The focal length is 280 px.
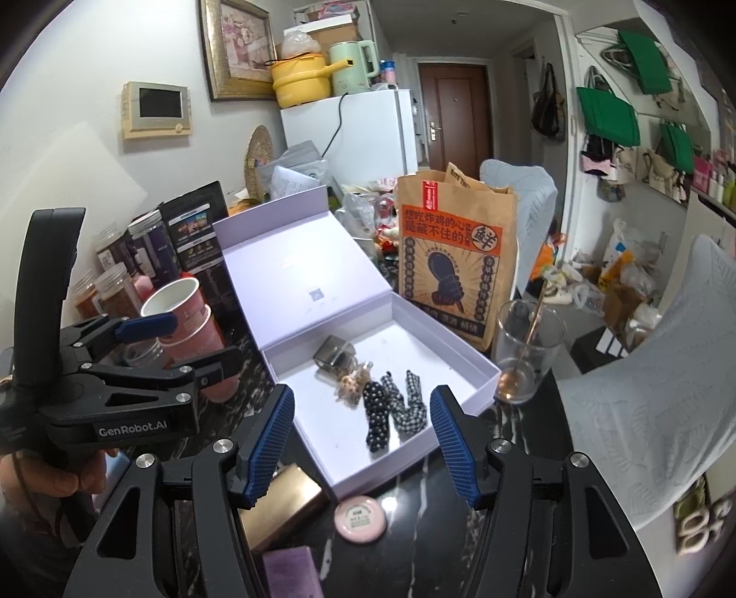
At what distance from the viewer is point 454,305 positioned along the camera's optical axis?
0.38 meters

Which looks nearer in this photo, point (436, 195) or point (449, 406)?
point (449, 406)

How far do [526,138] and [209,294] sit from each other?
316.9cm

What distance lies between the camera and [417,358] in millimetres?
400

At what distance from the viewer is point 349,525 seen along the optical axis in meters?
0.21

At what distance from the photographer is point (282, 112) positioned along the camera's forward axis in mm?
886

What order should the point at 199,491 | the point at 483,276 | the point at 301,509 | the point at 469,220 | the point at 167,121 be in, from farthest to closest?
the point at 167,121
the point at 483,276
the point at 469,220
the point at 301,509
the point at 199,491

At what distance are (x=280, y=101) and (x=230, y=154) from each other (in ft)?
1.13

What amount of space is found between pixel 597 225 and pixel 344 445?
2.18 metres

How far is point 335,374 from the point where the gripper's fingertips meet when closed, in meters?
0.26

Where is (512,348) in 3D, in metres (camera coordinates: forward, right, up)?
(0.266, 0.156, -0.036)

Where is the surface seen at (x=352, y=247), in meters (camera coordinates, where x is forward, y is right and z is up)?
(0.485, -0.018, 0.117)

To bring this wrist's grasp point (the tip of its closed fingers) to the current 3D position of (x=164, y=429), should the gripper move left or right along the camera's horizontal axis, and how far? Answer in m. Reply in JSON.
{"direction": "left", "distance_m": 0.086}

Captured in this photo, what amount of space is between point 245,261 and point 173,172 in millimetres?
410

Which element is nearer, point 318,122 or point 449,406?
point 449,406

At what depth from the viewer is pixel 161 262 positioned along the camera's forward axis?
0.35m

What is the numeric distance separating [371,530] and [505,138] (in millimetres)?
3753

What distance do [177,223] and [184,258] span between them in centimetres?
6.8

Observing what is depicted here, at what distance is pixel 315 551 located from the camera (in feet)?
0.68

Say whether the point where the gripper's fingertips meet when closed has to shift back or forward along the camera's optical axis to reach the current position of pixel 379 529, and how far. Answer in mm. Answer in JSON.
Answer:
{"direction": "forward", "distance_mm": 78}

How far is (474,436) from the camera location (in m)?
0.08

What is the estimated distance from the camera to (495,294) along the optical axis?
33.3 centimetres

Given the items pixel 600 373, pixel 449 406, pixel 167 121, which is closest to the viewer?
pixel 449 406

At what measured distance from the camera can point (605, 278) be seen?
141.0 cm

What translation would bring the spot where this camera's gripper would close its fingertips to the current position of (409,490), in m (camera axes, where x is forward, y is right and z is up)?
(0.124, 0.048, -0.148)

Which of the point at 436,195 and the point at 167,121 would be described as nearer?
the point at 436,195

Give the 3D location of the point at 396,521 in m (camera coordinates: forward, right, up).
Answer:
(0.227, 0.034, -0.207)
